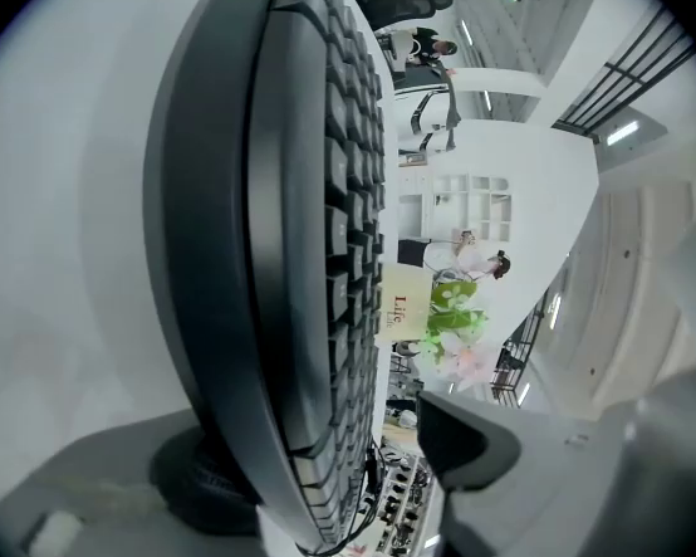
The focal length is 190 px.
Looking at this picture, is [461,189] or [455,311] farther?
[461,189]

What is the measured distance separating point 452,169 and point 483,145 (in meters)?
0.590

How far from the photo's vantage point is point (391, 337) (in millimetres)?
265

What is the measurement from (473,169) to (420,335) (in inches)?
117.37

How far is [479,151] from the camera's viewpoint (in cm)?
210.5

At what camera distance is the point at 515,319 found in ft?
7.685

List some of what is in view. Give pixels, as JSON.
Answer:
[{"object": "keyboard", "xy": [299, 223]}]

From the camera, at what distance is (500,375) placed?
354.9 centimetres

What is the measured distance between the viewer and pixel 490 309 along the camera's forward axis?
2501 millimetres

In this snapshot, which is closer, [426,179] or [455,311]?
[455,311]

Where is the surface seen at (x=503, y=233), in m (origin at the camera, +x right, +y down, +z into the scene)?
(2.122, -0.666, 2.196)

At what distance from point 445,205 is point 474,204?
0.399 m

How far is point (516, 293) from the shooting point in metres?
2.273

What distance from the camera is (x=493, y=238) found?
2.273m

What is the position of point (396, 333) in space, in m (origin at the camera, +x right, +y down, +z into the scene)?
(0.070, 0.079, 0.262)

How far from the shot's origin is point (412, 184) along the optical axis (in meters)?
2.255

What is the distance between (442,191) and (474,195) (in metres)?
0.434
